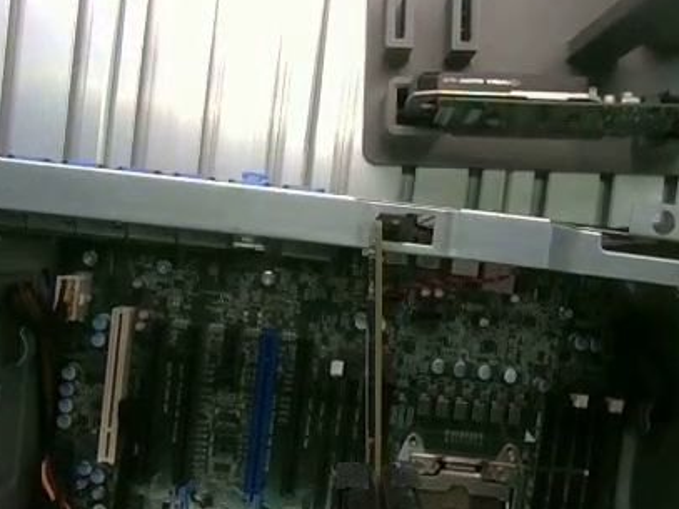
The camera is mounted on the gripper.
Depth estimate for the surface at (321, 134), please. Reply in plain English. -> The camera sees the surface at (321, 134) at a depth of 0.389 metres.
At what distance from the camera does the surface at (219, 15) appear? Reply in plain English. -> The estimated depth of the surface at (219, 15) from the camera is 0.389 metres.
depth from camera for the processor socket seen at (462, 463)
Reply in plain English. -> The range from the camera to the processor socket seen at (462, 463) is 0.365 metres.
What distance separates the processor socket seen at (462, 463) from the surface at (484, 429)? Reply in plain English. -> Measured in 3D, the distance from the processor socket seen at (462, 463) to the surface at (484, 429) is 0.023 metres.
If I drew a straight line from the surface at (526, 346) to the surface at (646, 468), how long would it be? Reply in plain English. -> The straight-line distance between the surface at (526, 346) and the surface at (646, 468) is 0.091 metres.
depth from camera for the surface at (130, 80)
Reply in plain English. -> In camera coordinates, the surface at (130, 80) has a depth of 0.387 metres.
